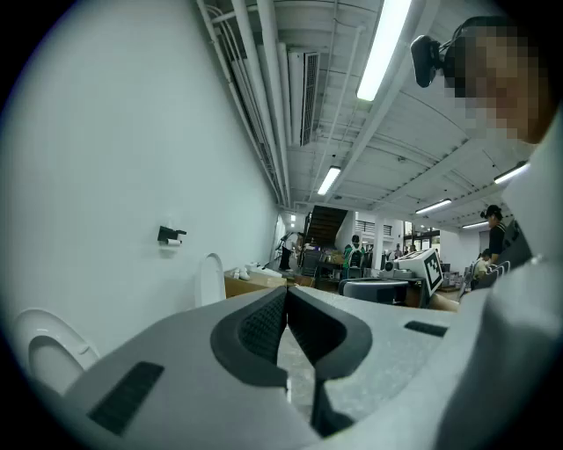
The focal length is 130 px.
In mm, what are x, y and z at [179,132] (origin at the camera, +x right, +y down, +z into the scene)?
(-699, -618, 650)

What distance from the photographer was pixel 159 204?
65.4 centimetres

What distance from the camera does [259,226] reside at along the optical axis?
299.2cm

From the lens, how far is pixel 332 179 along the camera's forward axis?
8.109 feet

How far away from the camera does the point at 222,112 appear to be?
3.263 ft

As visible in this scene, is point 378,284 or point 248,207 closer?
point 378,284

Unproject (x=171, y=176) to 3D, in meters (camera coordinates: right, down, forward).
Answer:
(-0.740, -0.316, 0.698)

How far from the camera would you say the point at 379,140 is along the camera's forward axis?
1.597m

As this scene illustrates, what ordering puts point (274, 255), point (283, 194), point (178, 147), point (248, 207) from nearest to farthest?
point (178, 147) < point (248, 207) < point (283, 194) < point (274, 255)

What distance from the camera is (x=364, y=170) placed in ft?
8.085

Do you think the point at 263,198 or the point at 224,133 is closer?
the point at 224,133

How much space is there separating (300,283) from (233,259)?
8.946 feet

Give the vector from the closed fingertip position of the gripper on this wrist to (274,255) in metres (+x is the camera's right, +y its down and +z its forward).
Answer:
(-0.346, 1.132, 4.787)

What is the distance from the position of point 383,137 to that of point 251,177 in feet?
7.219

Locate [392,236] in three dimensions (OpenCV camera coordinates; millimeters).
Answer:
(3879, 461, 3909)

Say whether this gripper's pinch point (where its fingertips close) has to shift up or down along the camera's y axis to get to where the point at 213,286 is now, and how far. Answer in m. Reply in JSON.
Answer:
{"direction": "down", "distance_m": 0.504}

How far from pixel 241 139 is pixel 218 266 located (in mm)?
1547

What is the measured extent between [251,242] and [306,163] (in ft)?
6.661

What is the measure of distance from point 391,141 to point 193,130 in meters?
2.537

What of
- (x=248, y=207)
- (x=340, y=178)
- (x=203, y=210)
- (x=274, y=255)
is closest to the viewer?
(x=203, y=210)

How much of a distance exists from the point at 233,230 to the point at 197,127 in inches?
51.79

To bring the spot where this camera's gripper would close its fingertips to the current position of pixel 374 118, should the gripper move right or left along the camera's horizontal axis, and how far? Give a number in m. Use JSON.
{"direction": "right", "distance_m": 1.062}

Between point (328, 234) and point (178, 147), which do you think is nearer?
point (178, 147)

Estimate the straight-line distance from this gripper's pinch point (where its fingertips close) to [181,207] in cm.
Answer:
107.7

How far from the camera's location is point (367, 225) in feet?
13.693

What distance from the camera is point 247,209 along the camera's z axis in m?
2.173

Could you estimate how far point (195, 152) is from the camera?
2.823 feet
